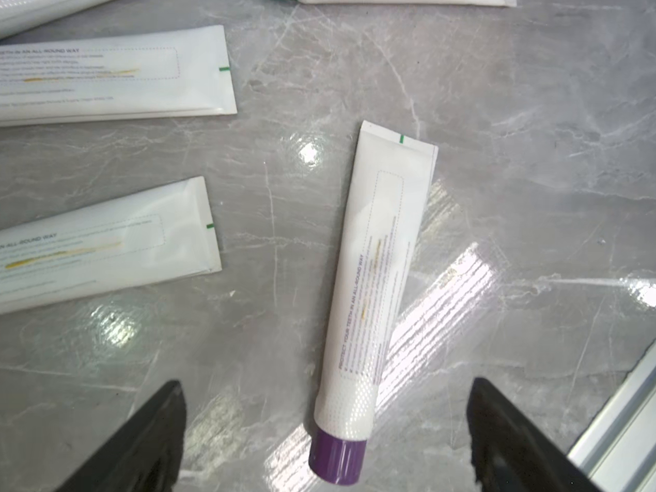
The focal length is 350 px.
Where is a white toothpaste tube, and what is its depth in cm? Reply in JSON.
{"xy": [135, 240], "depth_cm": 17.1}
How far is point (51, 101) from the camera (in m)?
0.166
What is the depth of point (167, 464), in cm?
8.4
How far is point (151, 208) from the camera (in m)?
0.177
